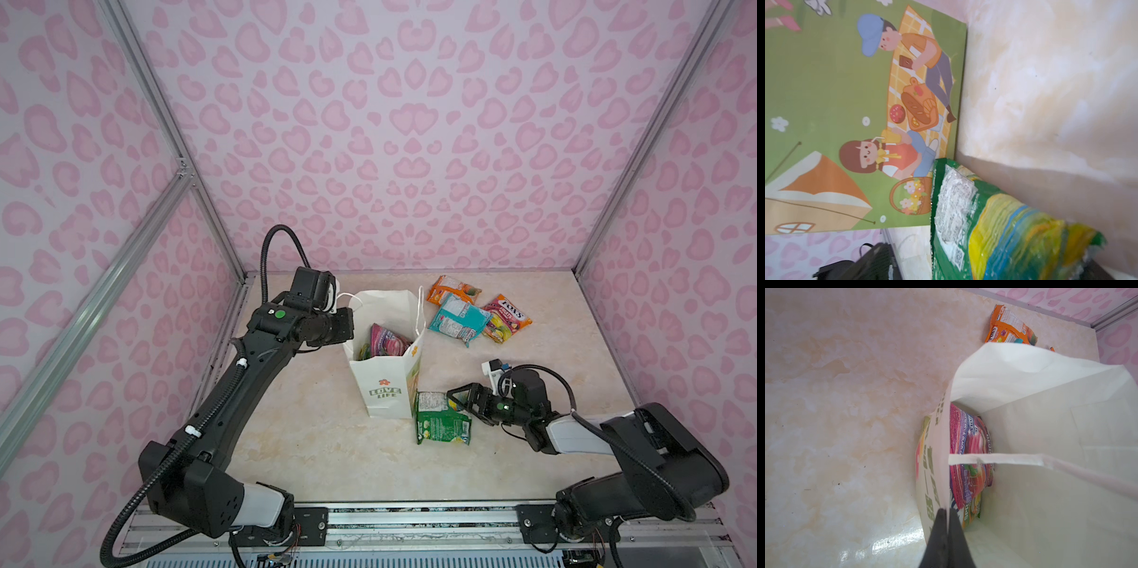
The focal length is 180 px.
gripper cam: up or down to line up with the green packet @ (996, 239)?
up
If I wanted my jaws lined up with the green packet @ (996, 239), how far would I slide sideways, in mm? Leave out the unit. Positive means left.
-12
I'd like the distance from the camera to the green packet @ (996, 239). (in mm) Leave out the unit.
89
